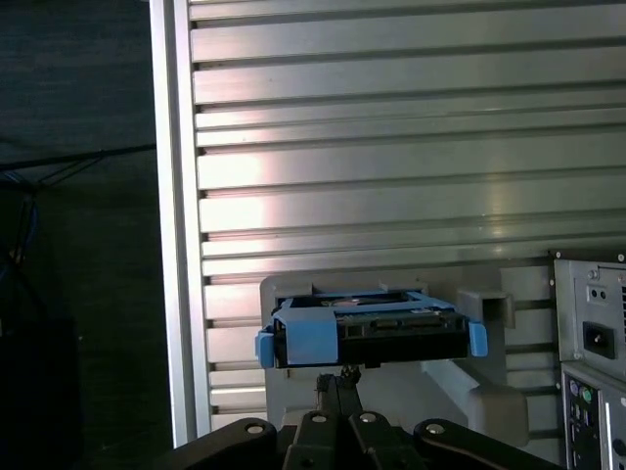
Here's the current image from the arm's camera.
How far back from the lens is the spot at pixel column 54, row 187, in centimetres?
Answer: About 119.3 cm.
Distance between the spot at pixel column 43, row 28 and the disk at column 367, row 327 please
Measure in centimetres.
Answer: The distance is about 153.6 cm.
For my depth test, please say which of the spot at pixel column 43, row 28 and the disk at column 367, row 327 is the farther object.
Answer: The farther one is the spot at pixel column 43, row 28.
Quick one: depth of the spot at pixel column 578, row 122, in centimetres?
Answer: 35.6 cm or so.
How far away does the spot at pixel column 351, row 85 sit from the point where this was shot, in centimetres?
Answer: About 35.7 cm from the camera.
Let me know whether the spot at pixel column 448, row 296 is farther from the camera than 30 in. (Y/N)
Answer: N
